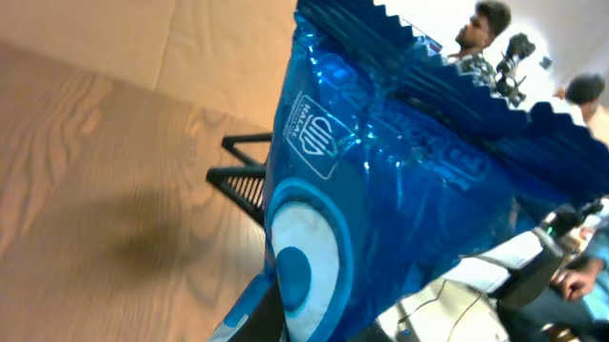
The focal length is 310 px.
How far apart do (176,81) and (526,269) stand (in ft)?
2.643

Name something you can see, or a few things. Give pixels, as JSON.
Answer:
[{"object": "packet", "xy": [381, 190]}]

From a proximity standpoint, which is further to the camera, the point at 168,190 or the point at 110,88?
the point at 110,88

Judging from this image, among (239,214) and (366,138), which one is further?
(239,214)

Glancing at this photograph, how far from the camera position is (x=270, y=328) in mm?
59

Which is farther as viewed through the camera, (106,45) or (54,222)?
(106,45)

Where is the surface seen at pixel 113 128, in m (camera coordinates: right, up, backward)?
(-0.355, 0.079, -0.576)

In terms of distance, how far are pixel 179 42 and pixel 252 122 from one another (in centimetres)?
26.8

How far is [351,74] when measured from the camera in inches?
3.06

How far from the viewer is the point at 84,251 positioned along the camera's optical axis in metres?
0.365

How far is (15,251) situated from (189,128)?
415 mm

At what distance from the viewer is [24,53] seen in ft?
2.090

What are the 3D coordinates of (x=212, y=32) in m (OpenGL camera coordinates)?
(-0.210, 0.317, -0.711)

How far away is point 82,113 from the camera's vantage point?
570 mm

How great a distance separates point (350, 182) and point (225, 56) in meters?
0.760

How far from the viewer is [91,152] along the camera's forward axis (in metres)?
0.500

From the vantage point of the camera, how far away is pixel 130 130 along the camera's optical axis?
0.595 metres

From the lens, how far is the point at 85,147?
0.502m
